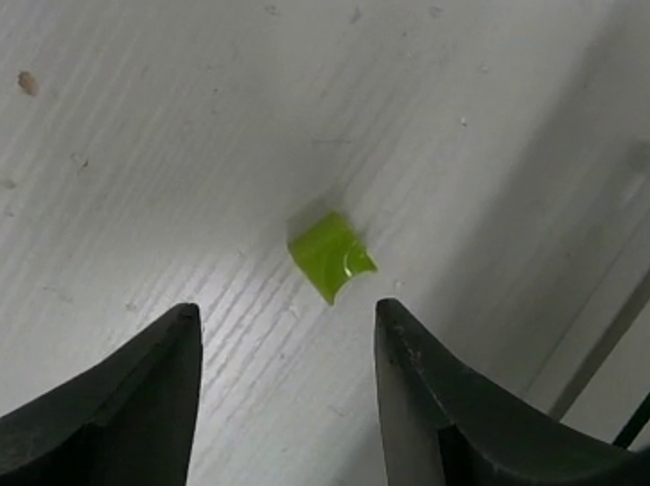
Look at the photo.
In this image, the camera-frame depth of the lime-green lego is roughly 18.0 centimeters.
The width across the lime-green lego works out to 1.6 centimeters.
